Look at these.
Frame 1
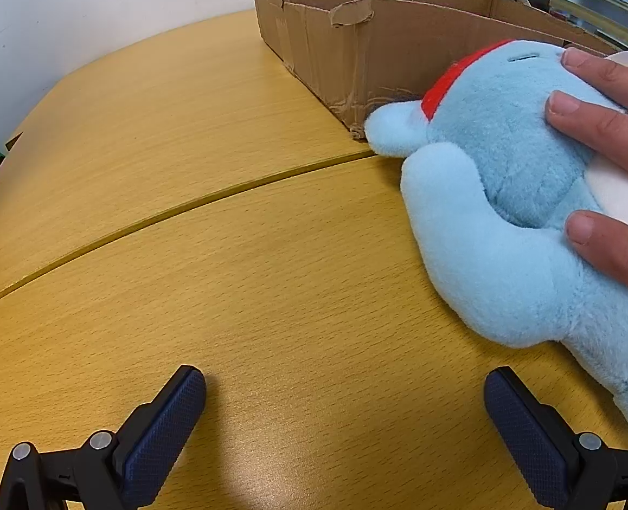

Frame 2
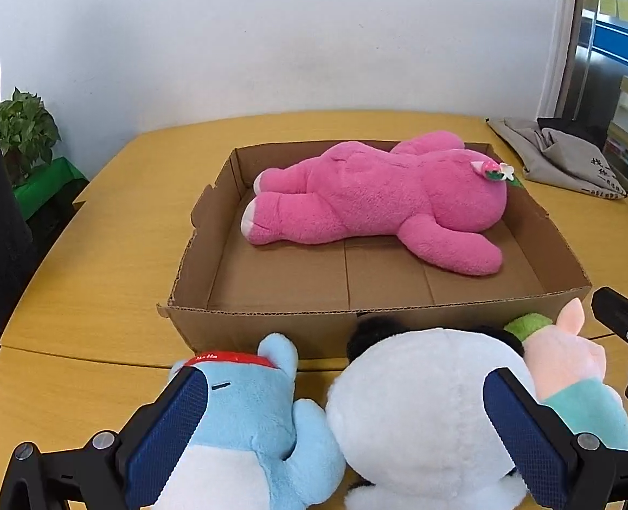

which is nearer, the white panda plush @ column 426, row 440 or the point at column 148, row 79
the white panda plush @ column 426, row 440

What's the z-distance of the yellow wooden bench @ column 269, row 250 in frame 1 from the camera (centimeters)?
14.6cm

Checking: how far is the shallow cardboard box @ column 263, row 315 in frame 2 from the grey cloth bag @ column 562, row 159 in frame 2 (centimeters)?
71.4cm

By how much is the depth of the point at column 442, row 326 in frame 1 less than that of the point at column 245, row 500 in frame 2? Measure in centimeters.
5.0cm

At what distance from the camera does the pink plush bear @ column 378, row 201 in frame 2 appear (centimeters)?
39.5cm

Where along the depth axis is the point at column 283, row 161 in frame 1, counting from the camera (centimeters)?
18.9cm

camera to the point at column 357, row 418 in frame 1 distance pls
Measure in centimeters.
9.9cm

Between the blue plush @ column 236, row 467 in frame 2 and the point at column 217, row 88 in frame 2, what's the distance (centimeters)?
94.9cm

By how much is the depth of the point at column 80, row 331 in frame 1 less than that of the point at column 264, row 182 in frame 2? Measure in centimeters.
36.3cm

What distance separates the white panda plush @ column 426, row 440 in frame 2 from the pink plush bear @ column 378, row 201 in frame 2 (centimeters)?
28.7cm

